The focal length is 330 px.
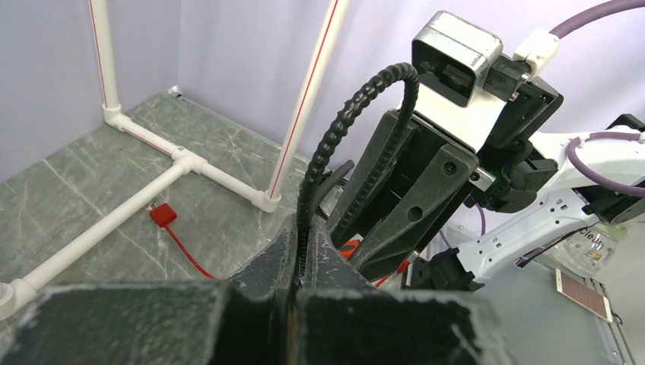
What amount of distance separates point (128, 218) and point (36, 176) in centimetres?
17.2

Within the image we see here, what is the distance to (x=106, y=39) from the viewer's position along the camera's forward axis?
56.6 centimetres

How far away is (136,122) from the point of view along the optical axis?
0.724 meters

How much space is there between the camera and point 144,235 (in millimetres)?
555

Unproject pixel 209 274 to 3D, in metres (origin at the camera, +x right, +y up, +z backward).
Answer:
(-0.187, -0.150, -0.547)

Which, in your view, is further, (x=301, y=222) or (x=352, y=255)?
(x=352, y=255)

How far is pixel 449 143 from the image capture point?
0.637 ft

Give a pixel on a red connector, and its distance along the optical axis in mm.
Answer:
[163,215], 575 mm

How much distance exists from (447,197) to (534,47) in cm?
8.9

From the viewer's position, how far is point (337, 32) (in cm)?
41.7

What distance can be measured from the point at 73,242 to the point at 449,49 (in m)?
0.558

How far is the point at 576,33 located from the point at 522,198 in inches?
18.15

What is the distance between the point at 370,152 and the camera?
0.678 ft

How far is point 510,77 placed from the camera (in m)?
0.166

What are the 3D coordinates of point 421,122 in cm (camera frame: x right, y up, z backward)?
(6.2, 3.8, -20.3)

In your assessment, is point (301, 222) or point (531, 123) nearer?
point (301, 222)

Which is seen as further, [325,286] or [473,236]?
[473,236]

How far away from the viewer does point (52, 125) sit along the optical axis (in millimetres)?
573
